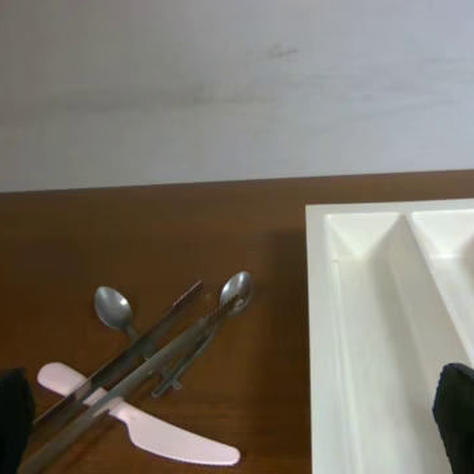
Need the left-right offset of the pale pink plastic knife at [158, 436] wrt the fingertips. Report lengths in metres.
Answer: left 0.05
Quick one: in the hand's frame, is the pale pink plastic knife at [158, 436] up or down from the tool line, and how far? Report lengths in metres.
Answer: down 0.16
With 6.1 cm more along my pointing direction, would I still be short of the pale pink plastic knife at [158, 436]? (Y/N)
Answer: Y.
